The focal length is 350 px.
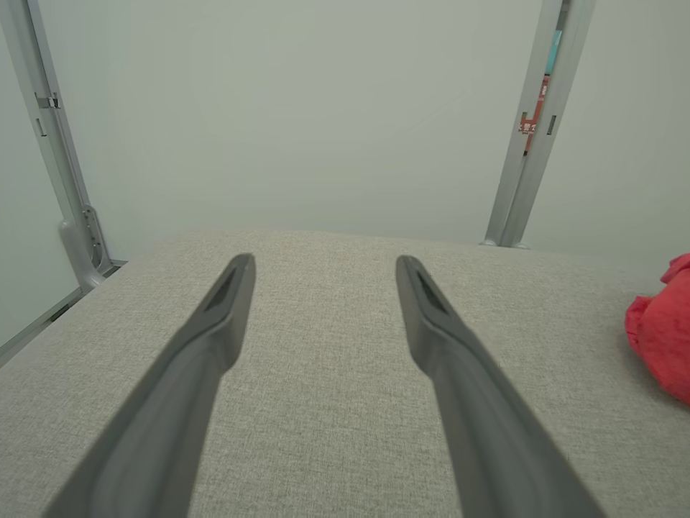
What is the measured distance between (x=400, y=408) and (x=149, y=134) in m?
0.776

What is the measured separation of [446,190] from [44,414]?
0.710 m

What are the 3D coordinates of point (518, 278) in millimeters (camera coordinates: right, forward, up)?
(185, 394, -21)

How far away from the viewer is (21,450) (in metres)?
0.200

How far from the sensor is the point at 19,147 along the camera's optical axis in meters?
0.594

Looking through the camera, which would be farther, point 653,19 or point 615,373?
point 653,19

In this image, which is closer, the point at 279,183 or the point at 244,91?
the point at 244,91

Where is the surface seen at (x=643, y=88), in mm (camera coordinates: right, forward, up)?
(518, 623, 295)

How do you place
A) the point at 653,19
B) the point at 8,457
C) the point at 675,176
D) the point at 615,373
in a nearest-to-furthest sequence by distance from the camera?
the point at 8,457, the point at 615,373, the point at 653,19, the point at 675,176

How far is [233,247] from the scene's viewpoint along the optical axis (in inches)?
17.12

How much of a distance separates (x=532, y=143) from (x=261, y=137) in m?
0.531

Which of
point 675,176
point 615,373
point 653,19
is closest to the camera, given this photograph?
point 615,373

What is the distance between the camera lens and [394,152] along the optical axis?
0.713 metres

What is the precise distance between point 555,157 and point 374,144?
0.344m

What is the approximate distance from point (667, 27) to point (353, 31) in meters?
0.517

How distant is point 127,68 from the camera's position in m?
0.671

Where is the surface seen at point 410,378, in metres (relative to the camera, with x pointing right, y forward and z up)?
(0.048, 0.264, -0.087)

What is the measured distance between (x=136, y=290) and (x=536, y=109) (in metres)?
0.714

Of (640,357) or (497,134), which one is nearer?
(640,357)

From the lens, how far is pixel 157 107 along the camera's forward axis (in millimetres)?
705

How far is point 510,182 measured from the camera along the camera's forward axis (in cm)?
72.5

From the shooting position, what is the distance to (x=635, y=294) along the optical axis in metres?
0.381

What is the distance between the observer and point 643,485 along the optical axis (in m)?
0.209
